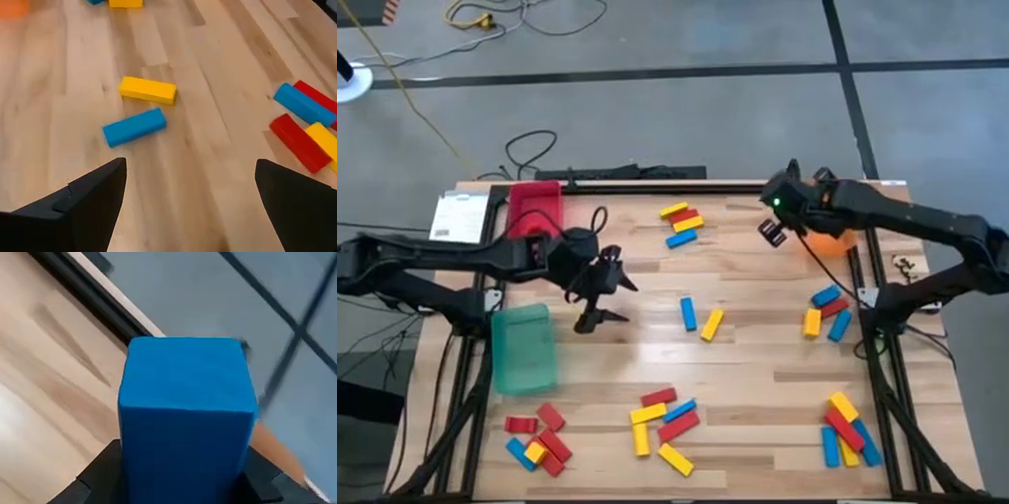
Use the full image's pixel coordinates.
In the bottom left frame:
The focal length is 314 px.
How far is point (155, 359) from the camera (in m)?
0.079
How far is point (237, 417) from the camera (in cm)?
6.5
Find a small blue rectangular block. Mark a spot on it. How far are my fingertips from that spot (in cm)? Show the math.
Where the fingertips would meet: pixel (157, 454), depth ~ 10.9 cm
Small blue rectangular block: pixel (188, 438), depth ~ 7.1 cm
Ahead = object depth - fingertip depth = 7.1 - 10.9 = -3.8 cm
Right of the fingertips ~ 0.3 cm
Down from the fingertips ~ -1.0 cm
Total distance = sqrt(ahead**2 + right**2 + down**2) = sqrt((-3.8)**2 + 0.3**2 + (-1.0)**2) = 3.9 cm
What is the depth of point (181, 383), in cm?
7.1
